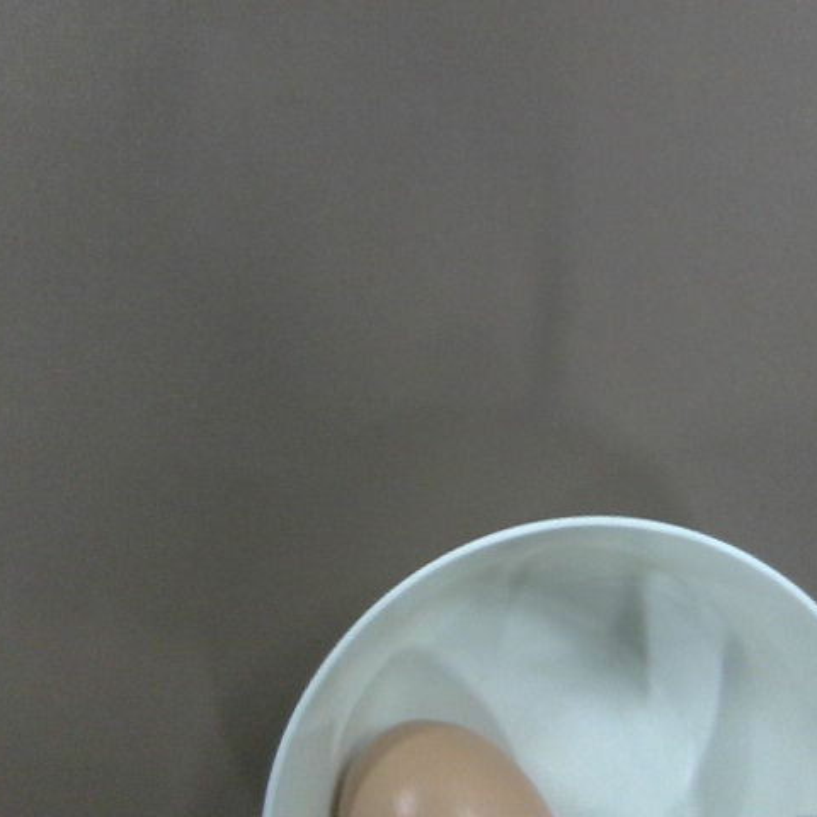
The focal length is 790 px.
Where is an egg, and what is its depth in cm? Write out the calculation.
Location: (428, 766)
Opposite edges: (348, 769), (519, 769)
Span in the image = 519 - 348 = 171 px
Real span ≈ 3.6 cm
Distance = focal length · real span / span in the image = 790 · 3.6 / 171 = 16.6 cm
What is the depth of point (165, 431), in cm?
18.8
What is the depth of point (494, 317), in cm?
19.3
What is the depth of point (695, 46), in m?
0.20
